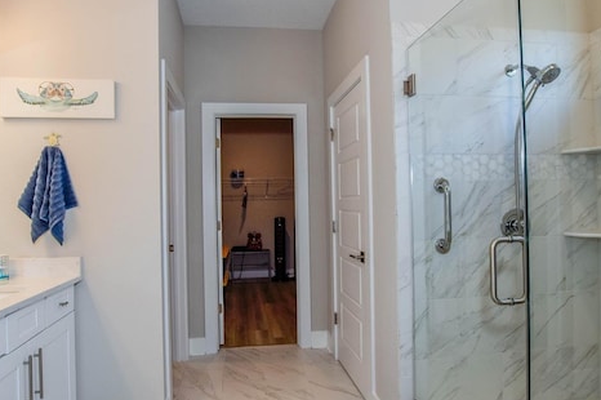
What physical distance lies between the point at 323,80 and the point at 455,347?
2.31 m

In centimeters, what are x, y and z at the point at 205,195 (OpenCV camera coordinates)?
(-81, -4, 305)

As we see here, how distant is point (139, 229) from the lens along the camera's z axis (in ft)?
6.50

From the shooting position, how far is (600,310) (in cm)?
195

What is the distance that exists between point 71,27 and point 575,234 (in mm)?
2878

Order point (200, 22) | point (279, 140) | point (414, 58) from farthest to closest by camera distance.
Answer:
point (279, 140)
point (200, 22)
point (414, 58)

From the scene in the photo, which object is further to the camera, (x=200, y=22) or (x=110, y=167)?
(x=200, y=22)

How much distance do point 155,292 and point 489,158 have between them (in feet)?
6.23

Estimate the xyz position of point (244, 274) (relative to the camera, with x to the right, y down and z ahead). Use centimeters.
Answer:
(-95, 124, 608)

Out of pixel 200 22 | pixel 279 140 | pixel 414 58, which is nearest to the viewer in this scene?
pixel 414 58

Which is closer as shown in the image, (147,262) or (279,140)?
(147,262)

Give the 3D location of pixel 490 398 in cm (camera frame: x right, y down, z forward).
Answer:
(92, 96, 185)

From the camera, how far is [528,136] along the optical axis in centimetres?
187

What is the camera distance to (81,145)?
192 cm

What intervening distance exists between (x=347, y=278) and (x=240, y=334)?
56.2 inches

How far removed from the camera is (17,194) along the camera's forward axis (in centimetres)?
186

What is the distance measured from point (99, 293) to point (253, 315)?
2363mm

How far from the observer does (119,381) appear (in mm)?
1947

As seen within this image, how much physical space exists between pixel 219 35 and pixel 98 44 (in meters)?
1.35

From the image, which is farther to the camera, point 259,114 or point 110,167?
point 259,114

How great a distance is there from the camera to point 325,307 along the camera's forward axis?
324 centimetres

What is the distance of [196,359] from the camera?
2928 millimetres

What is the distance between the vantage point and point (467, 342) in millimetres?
1892
